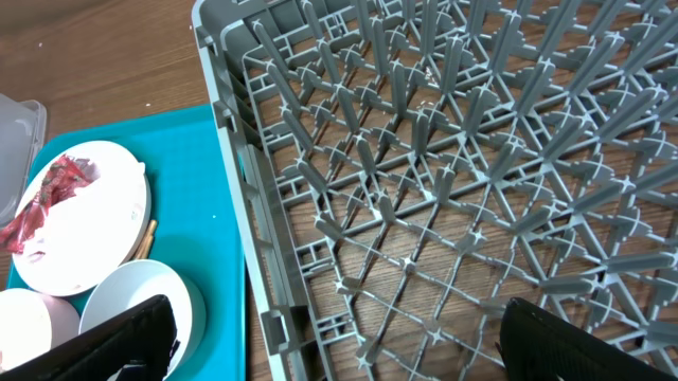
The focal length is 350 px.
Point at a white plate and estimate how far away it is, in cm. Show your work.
Position in the image: (95, 243)
Edge pixels: (25, 282), (134, 157)
Size in the image = sqrt((134 - 25)^2 + (282 - 157)^2) = 166 px
Real size ≈ 18.5 cm
Depth = focal length * real size / size in the image = 350 * 18.5 / 166 = 39.0 cm
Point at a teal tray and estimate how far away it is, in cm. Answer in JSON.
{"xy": [171, 141], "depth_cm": 43.1}
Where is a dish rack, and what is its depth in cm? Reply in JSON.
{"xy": [448, 135], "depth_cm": 35.6}
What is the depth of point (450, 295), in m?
0.314
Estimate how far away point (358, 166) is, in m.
0.357
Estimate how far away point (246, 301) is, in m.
0.350
